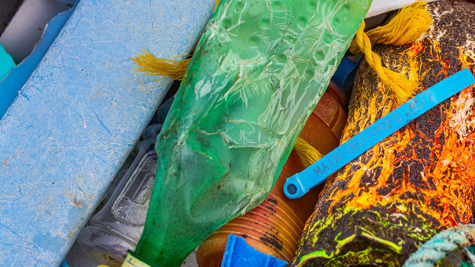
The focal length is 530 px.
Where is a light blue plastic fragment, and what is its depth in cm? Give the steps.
Pixel: (377, 133)
Edge pixels: (283, 192), (469, 73)
Apparent span = √((469 - 283)² + (192 - 73)²) = 221 px
Physical span ≈ 12.2 cm
Depth = focal length × physical span / apparent span = 530 × 12.2 / 221 = 29.3 cm
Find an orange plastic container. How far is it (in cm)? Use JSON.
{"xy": [277, 207], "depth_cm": 30.2}
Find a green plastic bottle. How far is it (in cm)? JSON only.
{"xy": [252, 82], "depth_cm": 26.2}
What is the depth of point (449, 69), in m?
0.31
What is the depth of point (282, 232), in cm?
29.9
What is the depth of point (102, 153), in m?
0.30
